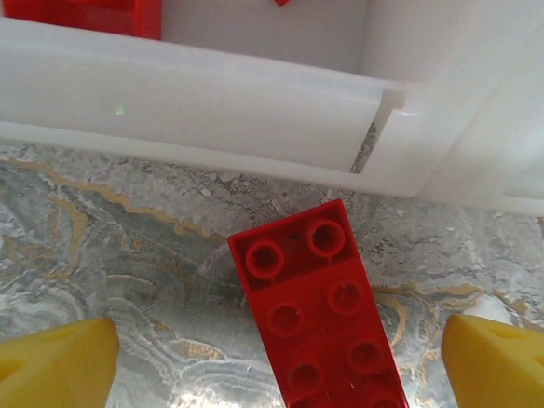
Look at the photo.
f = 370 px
What's the straight distance from the point at x=492, y=254 over to the point at x=370, y=209, in mm? Just the number.
Answer:
43
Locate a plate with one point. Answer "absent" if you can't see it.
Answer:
absent
What depth does the camera see the white plastic three-bin tray seen at x=204, y=99 at, in mm? Just the number. Answer "absent" if you can't see it.
Answer:
69
At which pixel can you see a red rectangular plastic brick, and how far away, in mm? Answer "absent" if you can't see it.
Answer:
x=319, y=322, 95 mm
Looking at this photo, what's the depth of the point at x=508, y=275, in mm? Just the number.
Answer:
118
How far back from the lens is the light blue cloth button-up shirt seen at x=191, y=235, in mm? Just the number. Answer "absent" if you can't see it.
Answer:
absent
What's the camera depth reading for the marbled desk seen at x=83, y=238, in mm? Just the number. Answer "absent" if you can't see it.
Answer:
110
